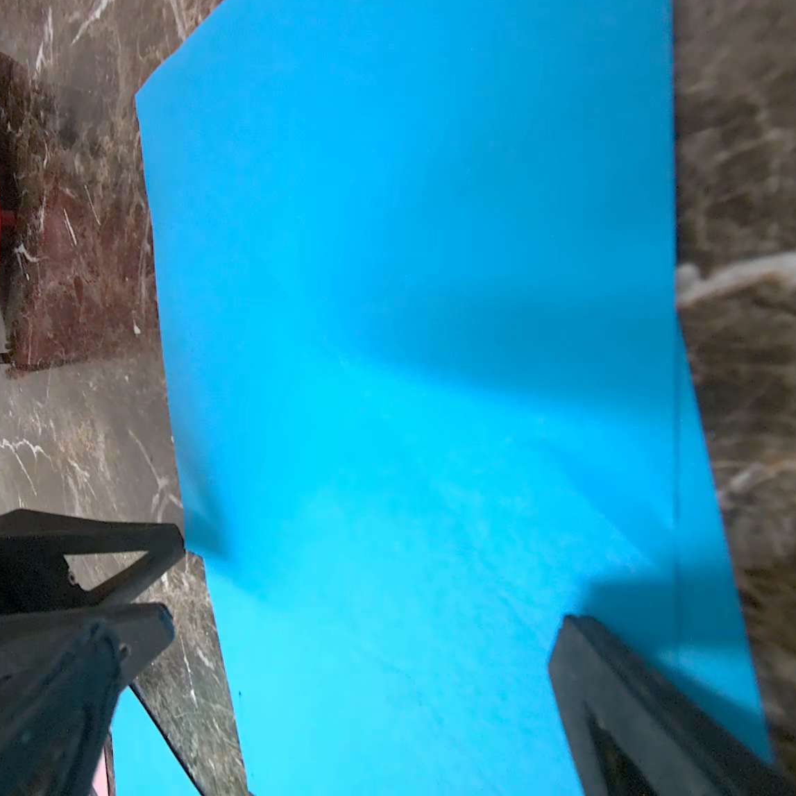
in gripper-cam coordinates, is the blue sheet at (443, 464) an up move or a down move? up
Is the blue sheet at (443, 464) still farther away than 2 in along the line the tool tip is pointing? no
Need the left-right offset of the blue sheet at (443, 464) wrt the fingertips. right by 1.0 in
